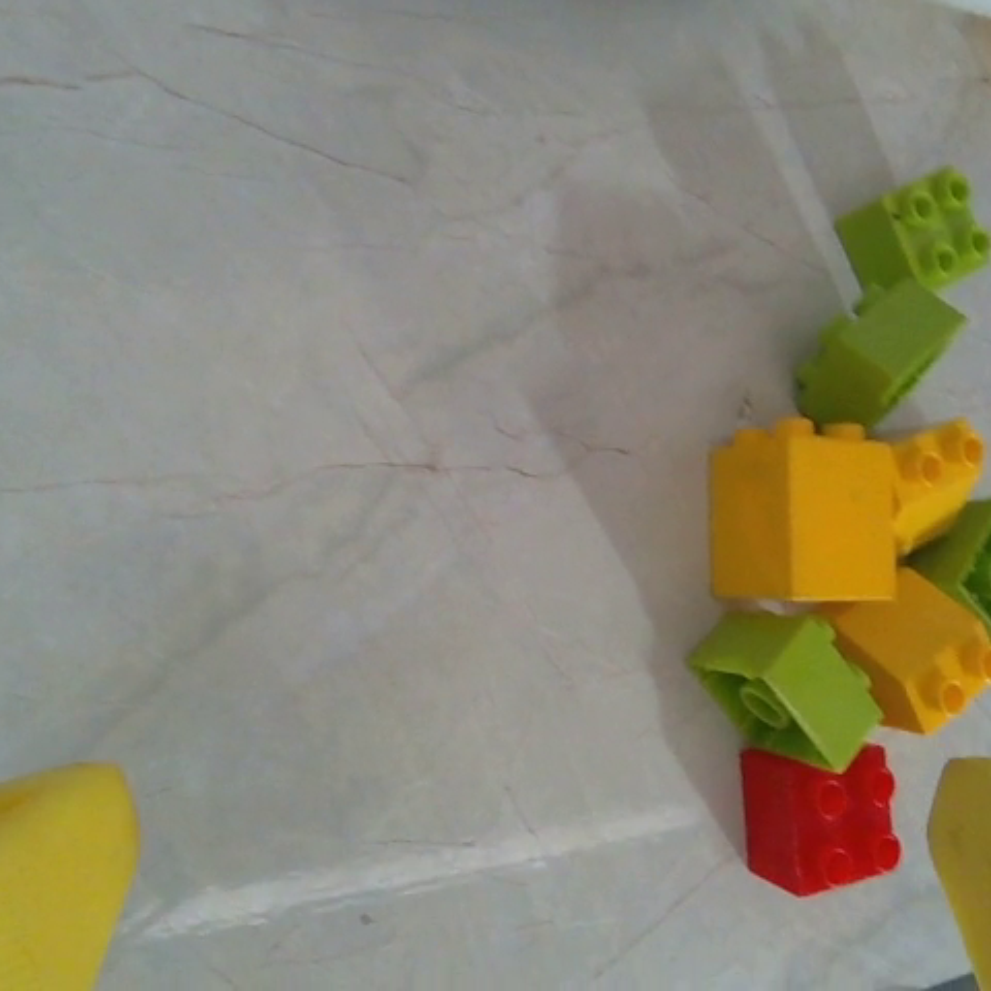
1. If I want the fingers aimed exactly at the red lego at pixel (818, 830), how do I shift them without going forward? A rough figure will do.
7 cm right, then 8 cm down
2. The yellow-orange lego at pixel (800, 496) closer than 20 cm to the fingertips?
Yes
